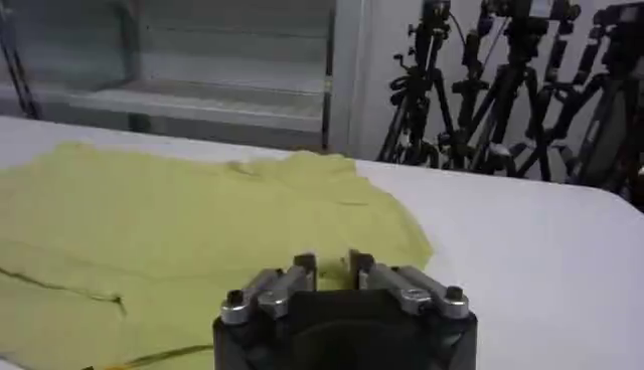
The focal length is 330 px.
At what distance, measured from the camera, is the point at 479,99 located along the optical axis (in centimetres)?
105.0

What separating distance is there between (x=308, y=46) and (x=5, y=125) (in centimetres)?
93.3

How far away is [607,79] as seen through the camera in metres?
0.928

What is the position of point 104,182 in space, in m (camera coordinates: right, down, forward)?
(-0.276, -0.011, 0.410)

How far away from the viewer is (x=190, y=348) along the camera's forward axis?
0.209 m

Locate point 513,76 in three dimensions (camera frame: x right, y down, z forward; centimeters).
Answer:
(54.6, -33.3, 96.2)

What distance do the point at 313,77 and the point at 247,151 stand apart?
84.4 centimetres

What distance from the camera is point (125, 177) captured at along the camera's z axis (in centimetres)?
42.5

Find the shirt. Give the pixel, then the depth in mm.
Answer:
[182,221], 340 mm

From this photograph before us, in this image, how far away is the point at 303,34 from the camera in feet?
4.053

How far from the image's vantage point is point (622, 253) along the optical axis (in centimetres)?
32.8

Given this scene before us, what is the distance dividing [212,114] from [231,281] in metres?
0.857

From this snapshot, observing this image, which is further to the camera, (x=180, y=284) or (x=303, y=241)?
(x=303, y=241)

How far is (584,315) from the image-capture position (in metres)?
0.251

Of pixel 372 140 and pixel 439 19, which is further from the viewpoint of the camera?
pixel 372 140

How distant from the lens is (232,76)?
1.347m

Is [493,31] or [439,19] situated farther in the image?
[493,31]

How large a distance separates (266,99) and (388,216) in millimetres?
935
